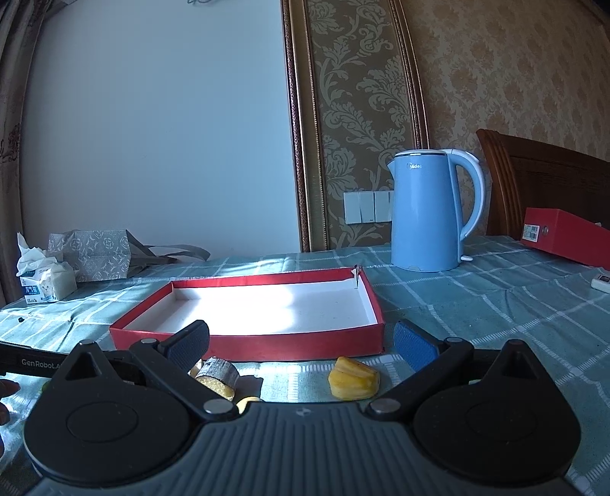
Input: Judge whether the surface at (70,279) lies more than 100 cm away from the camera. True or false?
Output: false
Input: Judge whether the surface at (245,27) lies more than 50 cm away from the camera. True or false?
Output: true
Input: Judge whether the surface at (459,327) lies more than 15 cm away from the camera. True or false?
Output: true
